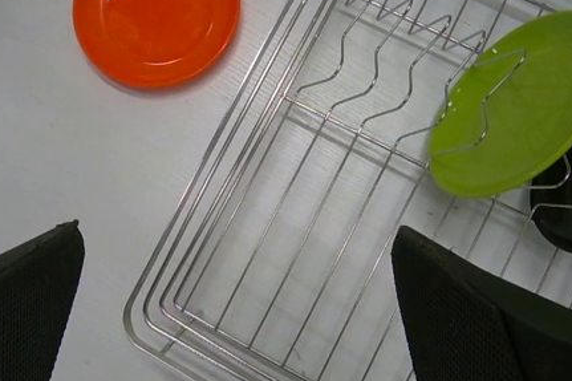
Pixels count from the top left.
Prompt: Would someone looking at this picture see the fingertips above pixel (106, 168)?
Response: No.

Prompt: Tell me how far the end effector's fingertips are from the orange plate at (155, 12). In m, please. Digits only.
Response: 0.374

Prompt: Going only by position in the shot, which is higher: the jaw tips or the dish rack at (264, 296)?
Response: The jaw tips.

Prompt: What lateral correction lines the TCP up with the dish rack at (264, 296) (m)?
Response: 0.011 right

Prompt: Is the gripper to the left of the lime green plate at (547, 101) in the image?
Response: Yes.

